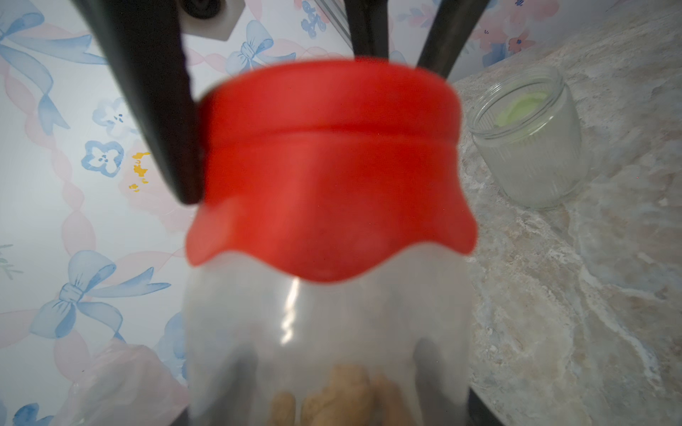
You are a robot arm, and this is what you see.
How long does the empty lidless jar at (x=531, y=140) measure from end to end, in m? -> About 0.135 m
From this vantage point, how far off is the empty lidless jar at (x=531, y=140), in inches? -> About 8.4 in
